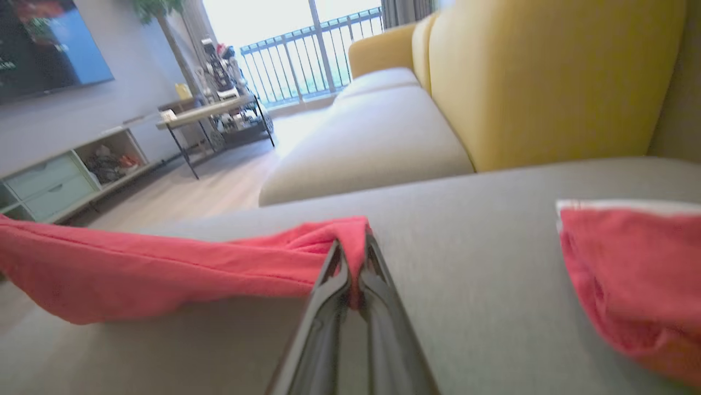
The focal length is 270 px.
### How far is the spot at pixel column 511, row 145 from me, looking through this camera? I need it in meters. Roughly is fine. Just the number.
0.53

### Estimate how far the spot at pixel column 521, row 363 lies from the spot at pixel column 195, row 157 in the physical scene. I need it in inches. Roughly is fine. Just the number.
126

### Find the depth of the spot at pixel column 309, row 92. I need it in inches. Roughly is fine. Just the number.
152

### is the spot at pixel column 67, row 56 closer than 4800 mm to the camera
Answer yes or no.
Yes

